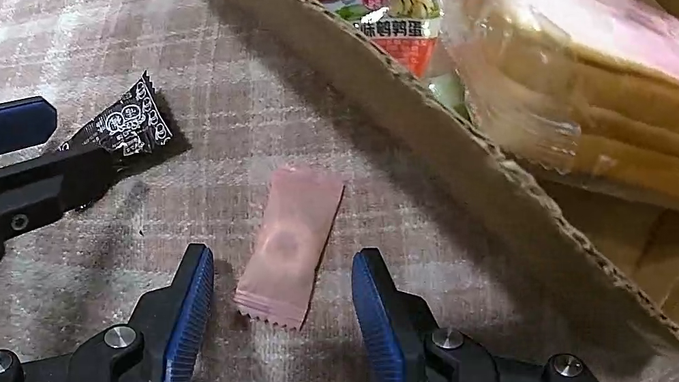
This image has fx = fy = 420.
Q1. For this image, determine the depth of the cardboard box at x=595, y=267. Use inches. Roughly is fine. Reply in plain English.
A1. 2 inches, roughly.

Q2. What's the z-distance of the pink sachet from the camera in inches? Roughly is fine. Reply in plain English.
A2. It's about 5 inches away.

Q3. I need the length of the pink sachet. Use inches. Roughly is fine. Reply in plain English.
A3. Roughly 2 inches.

